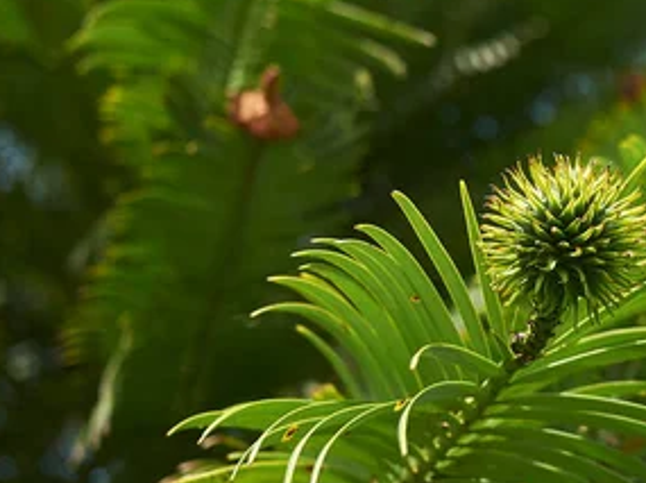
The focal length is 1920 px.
Measured across, the spiky green cone @ (563, 241) comes to 0.07m.
The depth of the spiky green cone @ (563, 241) is 0.75m.
A string stretched from the fern-like frond @ (452, 450) to the spiky green cone @ (563, 241) would measure 0.12m.
